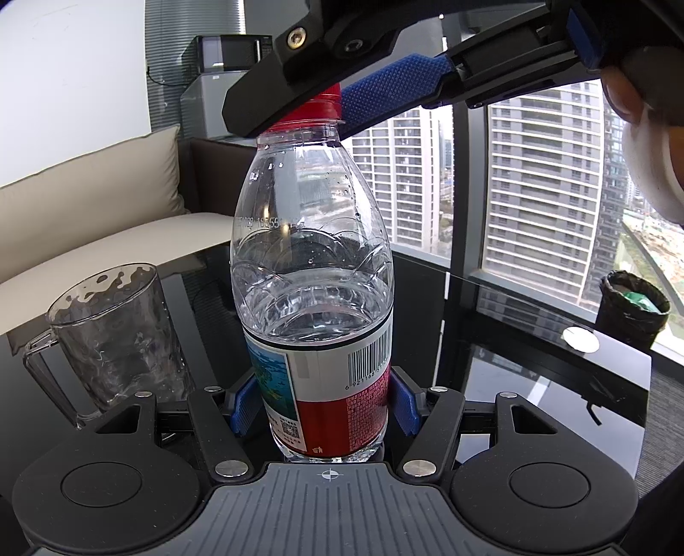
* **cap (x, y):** (316,109)
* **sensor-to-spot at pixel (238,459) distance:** 2.6 inches
